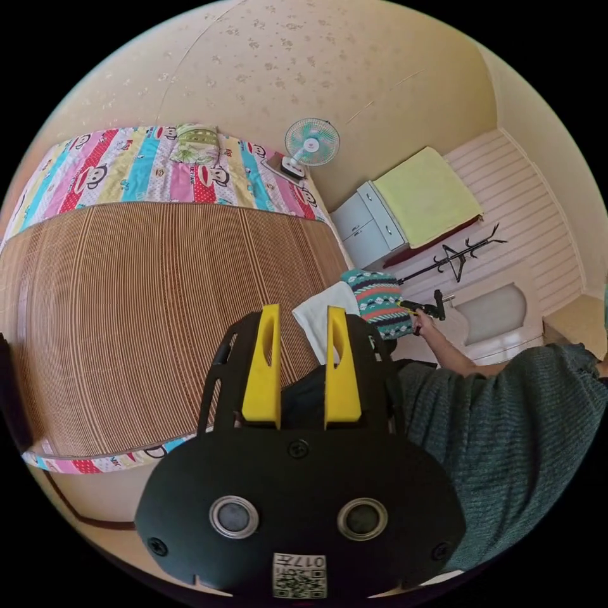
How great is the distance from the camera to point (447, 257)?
1.560 meters

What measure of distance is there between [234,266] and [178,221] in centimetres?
25.9

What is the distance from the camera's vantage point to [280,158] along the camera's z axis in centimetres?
102.4

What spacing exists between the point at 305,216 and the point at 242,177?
1.347 ft

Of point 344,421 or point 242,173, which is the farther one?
point 242,173

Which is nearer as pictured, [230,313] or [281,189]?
[230,313]

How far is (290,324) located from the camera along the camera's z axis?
24.83 inches

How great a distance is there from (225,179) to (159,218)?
397 mm

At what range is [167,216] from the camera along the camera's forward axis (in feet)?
1.432

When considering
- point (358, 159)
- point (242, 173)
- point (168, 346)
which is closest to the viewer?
point (168, 346)

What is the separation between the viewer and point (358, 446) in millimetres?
46

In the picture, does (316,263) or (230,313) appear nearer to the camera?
(230,313)

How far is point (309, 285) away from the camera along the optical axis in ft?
2.486

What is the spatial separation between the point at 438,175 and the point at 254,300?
6.899ft

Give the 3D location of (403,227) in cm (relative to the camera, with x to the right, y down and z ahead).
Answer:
(100.0, -86.4, 159.9)

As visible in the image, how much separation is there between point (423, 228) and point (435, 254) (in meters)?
0.389

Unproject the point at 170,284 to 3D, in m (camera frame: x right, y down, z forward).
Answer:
(-0.384, -0.071, 0.405)

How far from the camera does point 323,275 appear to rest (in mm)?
842

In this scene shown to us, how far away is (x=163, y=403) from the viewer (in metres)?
0.313

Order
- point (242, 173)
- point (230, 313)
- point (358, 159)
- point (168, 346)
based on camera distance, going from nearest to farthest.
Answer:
point (168, 346) → point (230, 313) → point (242, 173) → point (358, 159)

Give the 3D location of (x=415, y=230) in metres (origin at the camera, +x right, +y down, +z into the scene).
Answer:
(1.105, -0.815, 1.535)

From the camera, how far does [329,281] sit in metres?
0.857

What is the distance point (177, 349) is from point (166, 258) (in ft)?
0.882
